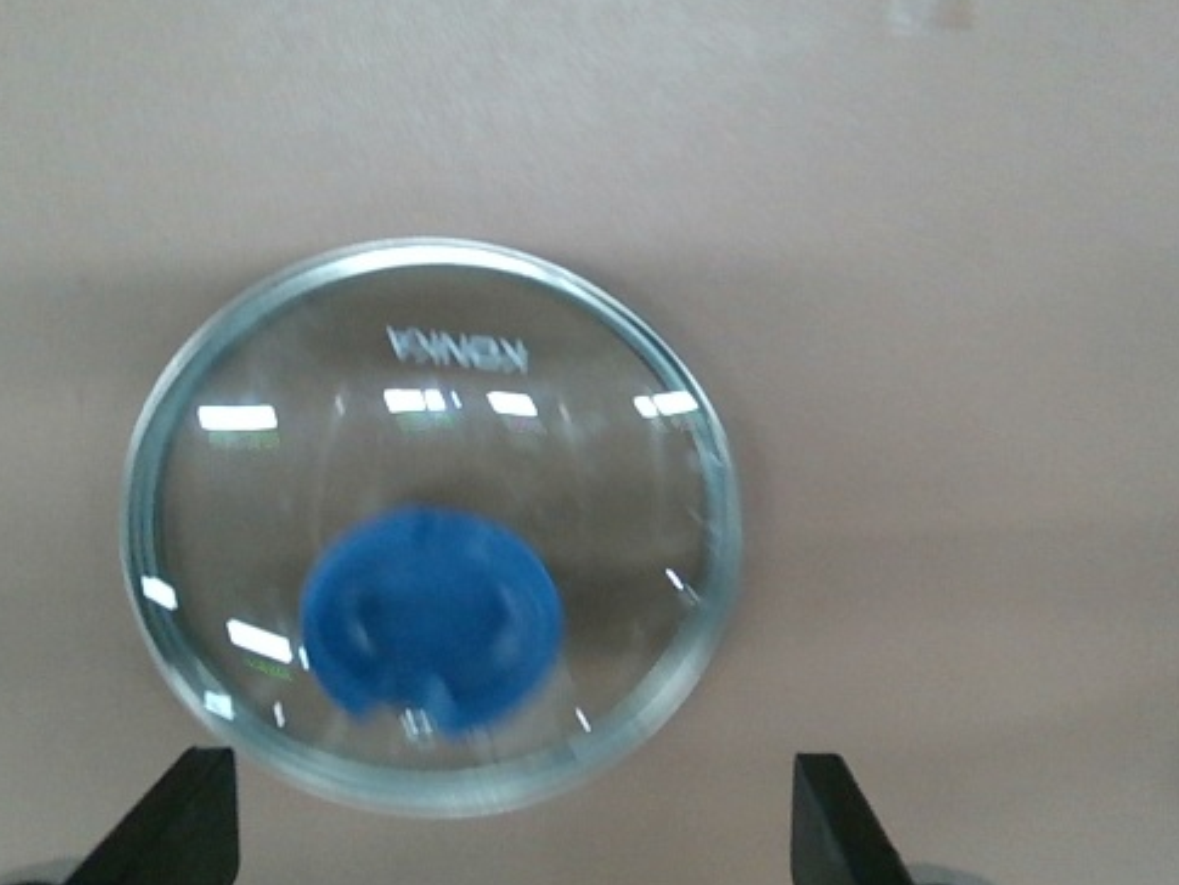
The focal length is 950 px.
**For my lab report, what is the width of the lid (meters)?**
0.172 m

